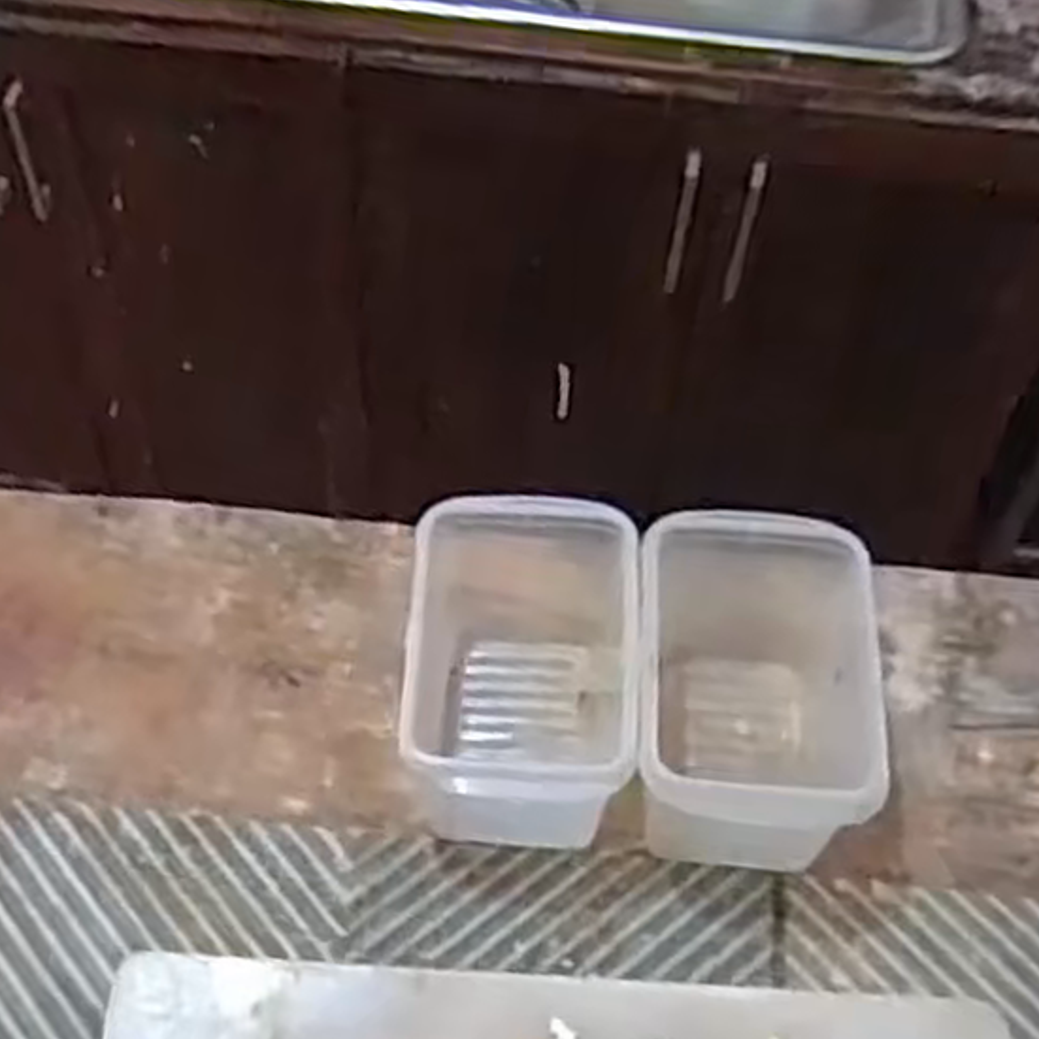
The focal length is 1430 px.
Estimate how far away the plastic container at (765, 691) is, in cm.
67.7
